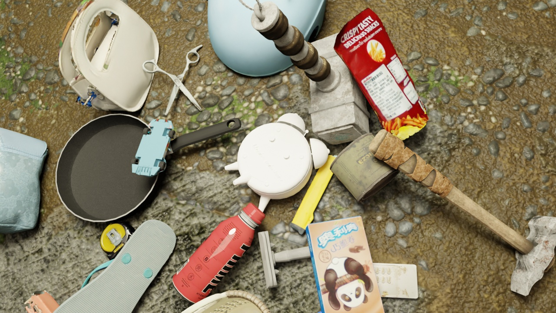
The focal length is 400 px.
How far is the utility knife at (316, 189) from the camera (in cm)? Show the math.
Opposite edges: (335, 155), (297, 231)
True size across the view ≈ 14.4 cm
Size in the image = sqrt((335 - 297)^2 + (231 - 155)^2) = 85 px
Distance = focal length * true size / size in the image = 400 * 14.4 / 85 = 67.8 cm
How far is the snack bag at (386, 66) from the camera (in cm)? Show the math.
Opposite edges: (349, 20), (418, 131)
True size across the view ≈ 21.1 cm
Size in the image = sqrt((418 - 349)^2 + (131 - 20)^2) = 131 px
Distance = focal length * true size / size in the image = 400 * 21.1 / 131 = 64.4 cm
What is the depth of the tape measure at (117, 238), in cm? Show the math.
Opposite edges: (131, 226), (108, 257)
True size across the view ≈ 6.9 cm
Size in the image = sqrt((131 - 108)^2 + (257 - 226)^2) = 39 px
Distance = focal length * true size / size in the image = 400 * 6.9 / 39 = 70.8 cm
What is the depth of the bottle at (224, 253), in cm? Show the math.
Opposite edges: (258, 208), (181, 295)
True size across the view ≈ 18.7 cm
Size in the image = sqrt((258 - 181)^2 + (295 - 208)^2) = 116 px
Distance = focal length * true size / size in the image = 400 * 18.7 / 116 = 64.5 cm
